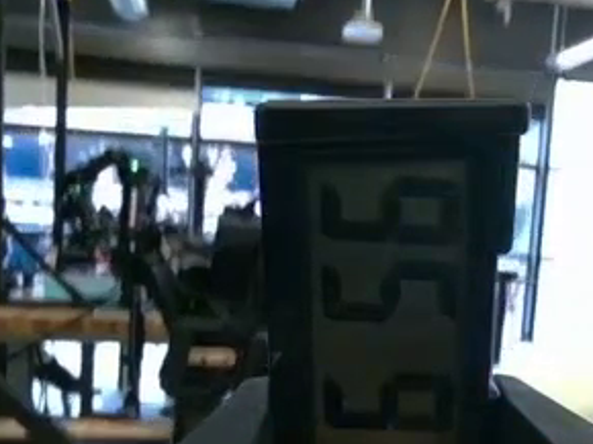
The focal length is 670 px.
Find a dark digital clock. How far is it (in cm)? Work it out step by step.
Pixel: (385, 172)
Endpoints: (266, 302), (493, 302)
Size in the image = 493 - 266 = 227 px
Real size ≈ 3.1 cm
Distance = focal length · real size / size in the image = 670 · 3.1 / 227 = 9.1 cm
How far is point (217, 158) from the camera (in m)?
4.135
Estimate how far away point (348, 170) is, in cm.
8.7
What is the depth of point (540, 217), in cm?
467.0
